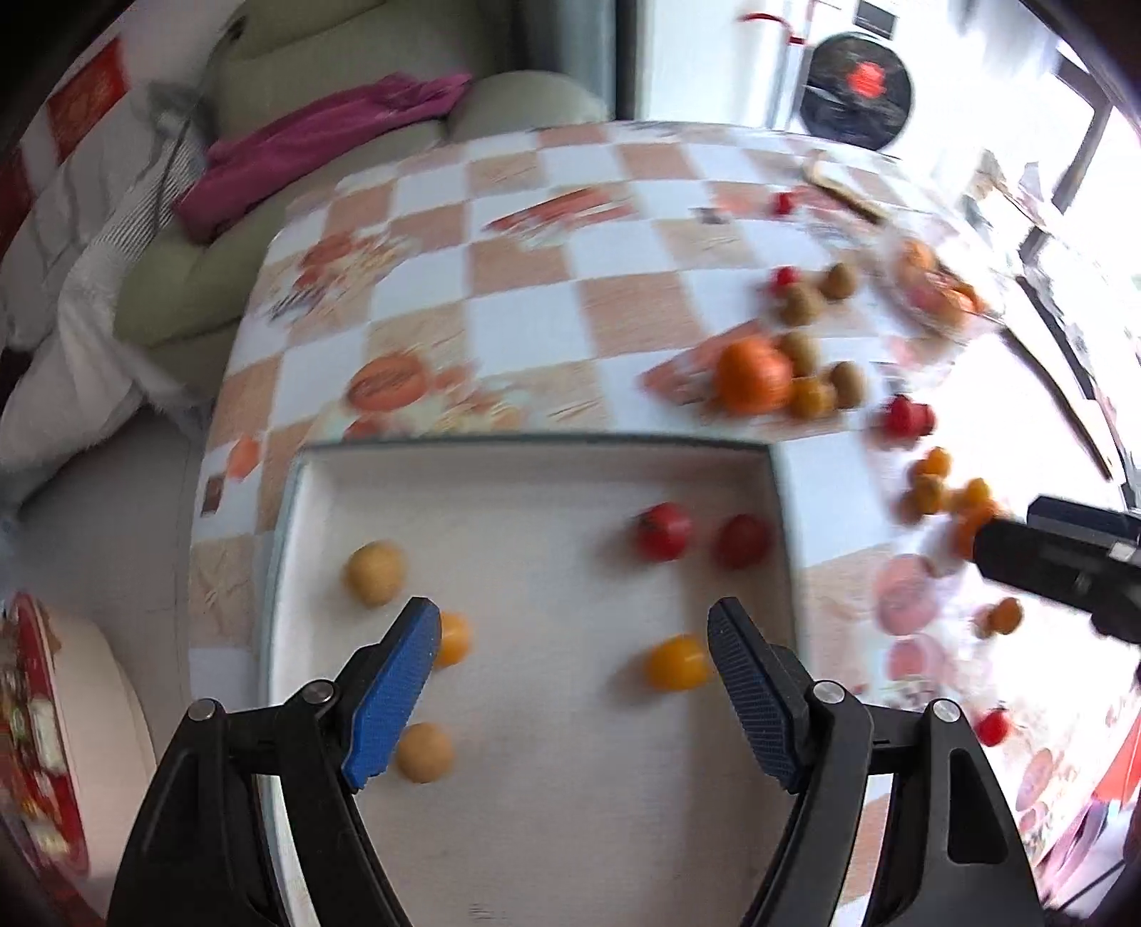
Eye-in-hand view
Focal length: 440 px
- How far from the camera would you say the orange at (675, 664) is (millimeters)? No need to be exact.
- I'd estimate 147 millimeters.
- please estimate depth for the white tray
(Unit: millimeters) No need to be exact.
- The depth is 141 millimeters.
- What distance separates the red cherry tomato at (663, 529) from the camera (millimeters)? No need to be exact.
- About 164 millimeters.
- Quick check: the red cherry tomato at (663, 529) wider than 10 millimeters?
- Yes
